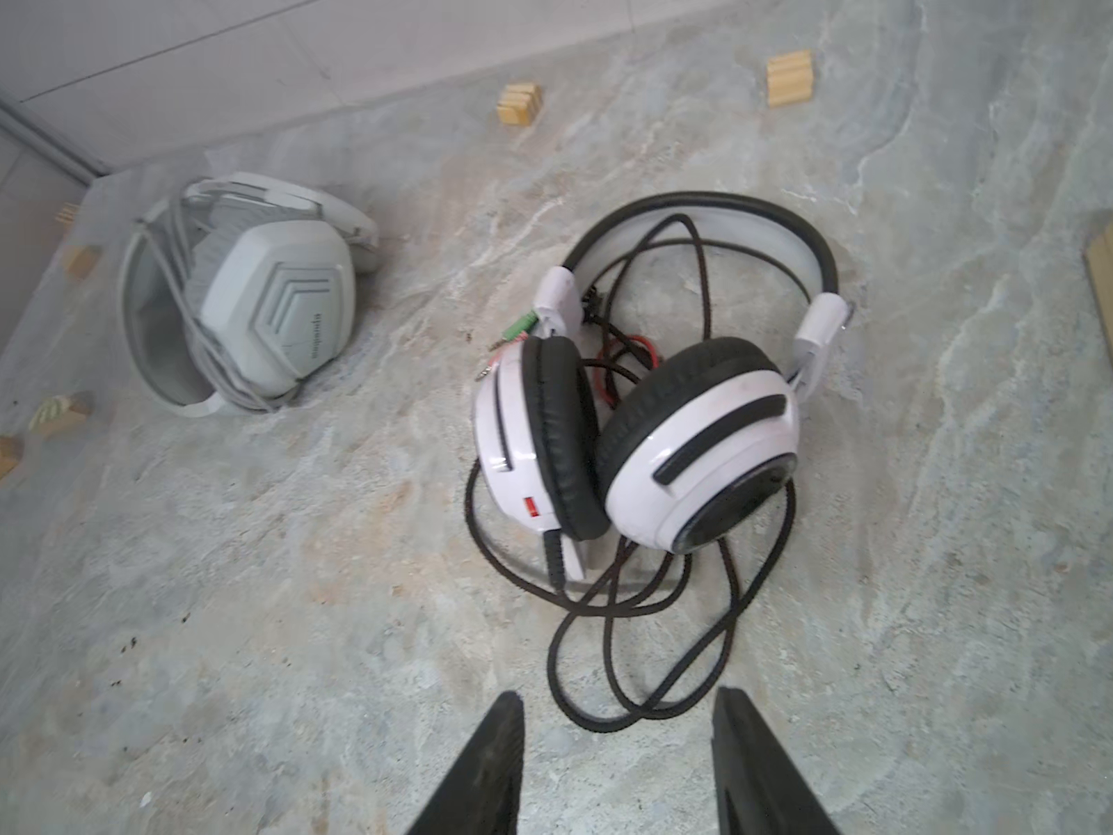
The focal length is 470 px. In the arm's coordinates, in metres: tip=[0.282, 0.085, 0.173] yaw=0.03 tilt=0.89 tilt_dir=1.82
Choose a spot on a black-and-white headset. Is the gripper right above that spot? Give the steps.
Black-and-white headset: at (696, 447)
Where the gripper would land: (698, 679)
Offset right in the picture ≈ 0.015 m
Offset up in the picture ≈ 0.079 m
Picture right, in the arm's axes = (cos(yaw), sin(yaw)) = (cos(0.03), sin(0.03)) = (1.000, 0.030)
Picture up, in the arm's axes = (-sin(yaw), cos(yaw)) = (-0.030, 1.000)
Move = offset right × picture right + offset up × picture up = 0.015 × (1.000, 0.030) + 0.079 × (-0.030, 1.000) = (0.013, 0.079) m
Target = tip + move = (0.282, 0.085) + (0.013, 0.079) = (0.295, 0.164) m
Distance to move = √(0.013² + 0.079²) = 0.080 m
Lined up (within 0.02 m)? 0.080 ≥ 0.02, so no
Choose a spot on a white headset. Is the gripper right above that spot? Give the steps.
White headset: at (263, 303)
Where the gripper would land: (698, 679)
Offset right in the picture ≈ -0.253 m
Offset up in the picture ≈ 0.210 m
Picture right, in the arm's axes = (cos(yaw), sin(yaw)) = (cos(0.03), sin(0.03)) = (1.000, 0.030)
Picture up, in the arm's axes = (-sin(yaw), cos(yaw)) = (-0.030, 1.000)
Move = offset right × picture right + offset up × picture up = -0.253 × (1.000, 0.030) + 0.210 × (-0.030, 1.000) = (-0.259, 0.202) m
Target = tip + move = (0.282, 0.085) + (-0.259, 0.202) = (0.023, 0.287) m
Distance to move = √((-0.259)² + 0.202²) = 0.328 m
Lined up (within 0.02 m)? 0.328 ≥ 0.02, so no
